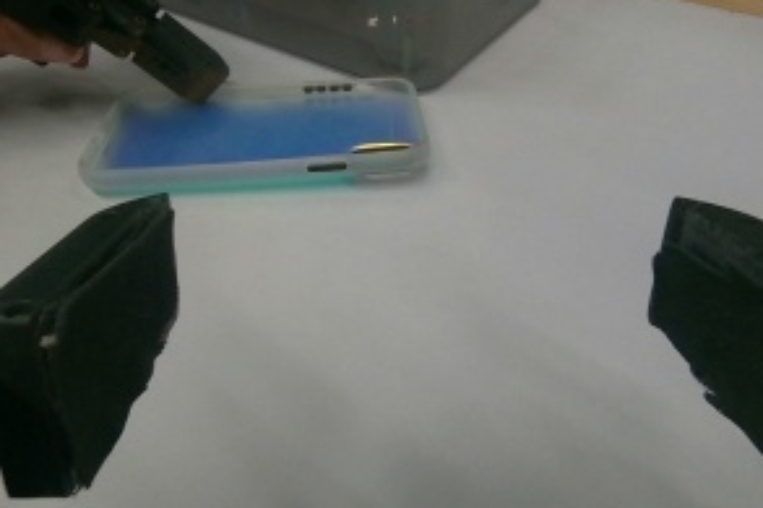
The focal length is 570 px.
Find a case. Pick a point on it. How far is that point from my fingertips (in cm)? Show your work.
Where the fingertips would meet: at (400, 227), depth: about 11.2 cm
Case: at (253, 139), depth: about 26.4 cm
Ahead = object depth - fingertip depth = 26.4 - 11.2 = 15.2 cm
Right of the fingertips: about -5.6 cm
Down from the fingertips: about -3.2 cm
Distance = sqrt(ahead^2 + right^2 + down^2) = sqrt(15.2^2 + (-5.6)^2 + (-3.2)^2) = 16.5 cm
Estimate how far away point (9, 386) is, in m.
0.061
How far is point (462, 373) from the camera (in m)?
0.175
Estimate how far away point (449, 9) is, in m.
0.270
